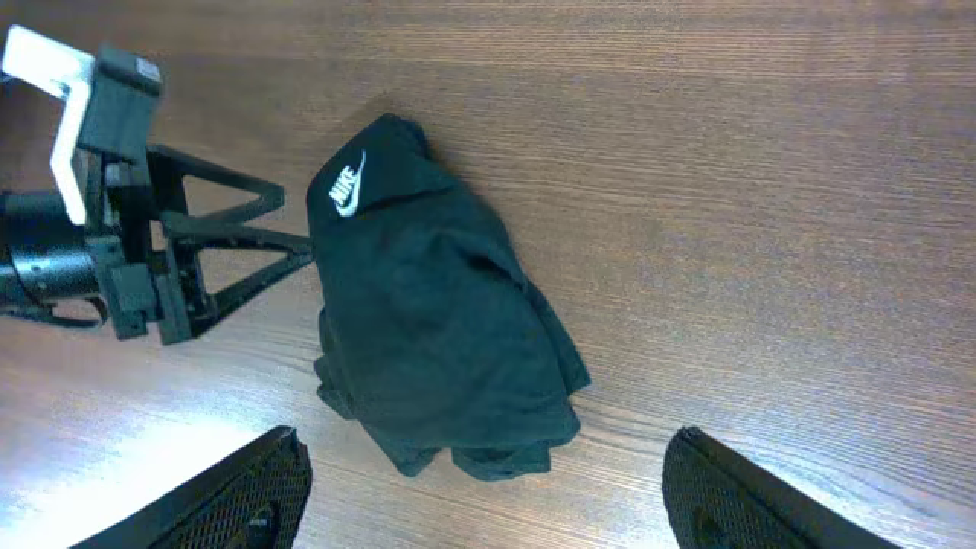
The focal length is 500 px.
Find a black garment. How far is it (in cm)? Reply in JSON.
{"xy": [452, 368], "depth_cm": 32.8}
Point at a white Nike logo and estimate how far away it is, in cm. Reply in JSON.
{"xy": [343, 192], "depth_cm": 35.7}
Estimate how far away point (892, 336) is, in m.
0.318
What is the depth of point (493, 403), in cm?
33.1
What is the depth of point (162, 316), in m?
0.244
